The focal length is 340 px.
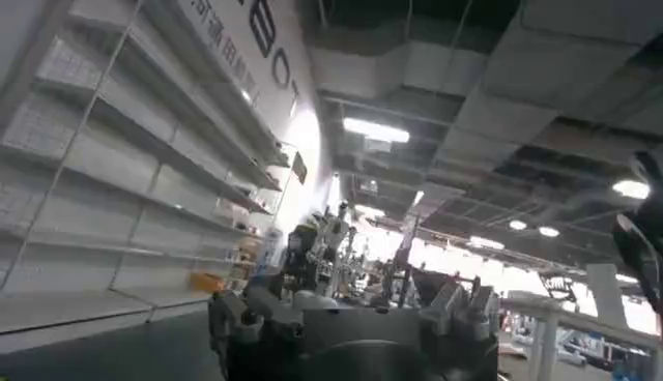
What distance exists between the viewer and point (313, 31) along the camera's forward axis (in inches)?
180.58
